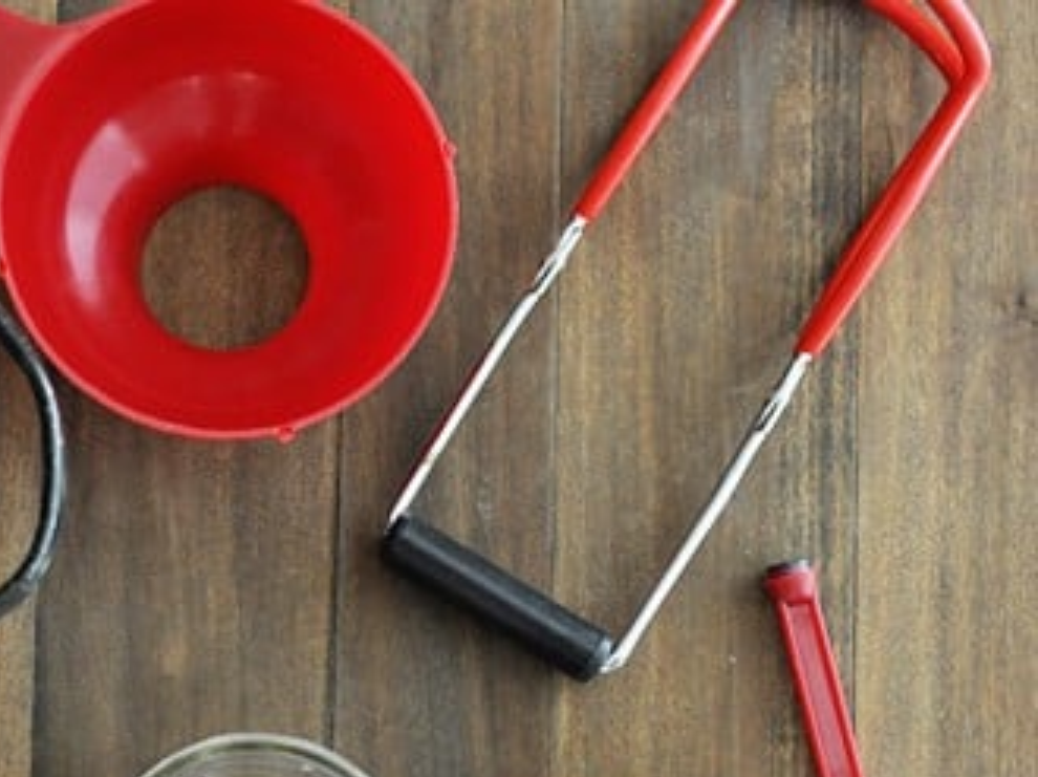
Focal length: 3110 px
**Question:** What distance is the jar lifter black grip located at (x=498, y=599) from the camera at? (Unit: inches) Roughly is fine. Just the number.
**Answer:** 33

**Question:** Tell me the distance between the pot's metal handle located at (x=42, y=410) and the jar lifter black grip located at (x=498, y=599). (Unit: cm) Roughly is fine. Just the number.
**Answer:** 15

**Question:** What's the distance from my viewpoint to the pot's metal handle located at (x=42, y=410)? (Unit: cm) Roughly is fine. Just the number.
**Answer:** 77

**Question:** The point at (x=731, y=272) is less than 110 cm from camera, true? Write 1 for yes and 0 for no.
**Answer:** 1

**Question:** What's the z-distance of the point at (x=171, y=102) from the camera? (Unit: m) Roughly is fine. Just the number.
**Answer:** 0.87

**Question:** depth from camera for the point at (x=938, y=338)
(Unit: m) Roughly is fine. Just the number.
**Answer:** 0.87

